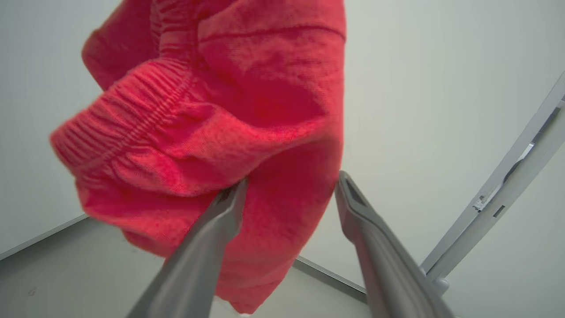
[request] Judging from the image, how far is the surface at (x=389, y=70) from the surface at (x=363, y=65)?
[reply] 2.4 inches.
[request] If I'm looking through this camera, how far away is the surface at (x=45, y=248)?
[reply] 22.1 inches.
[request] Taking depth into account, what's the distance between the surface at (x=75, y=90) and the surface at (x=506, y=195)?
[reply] 40.8 inches.
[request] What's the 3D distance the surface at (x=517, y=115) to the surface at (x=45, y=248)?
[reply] 48.4 inches.
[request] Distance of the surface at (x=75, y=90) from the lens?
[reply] 18.3 inches.
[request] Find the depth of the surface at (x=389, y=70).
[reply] 19.6 inches.
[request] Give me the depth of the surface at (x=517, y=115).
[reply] 17.6 inches.
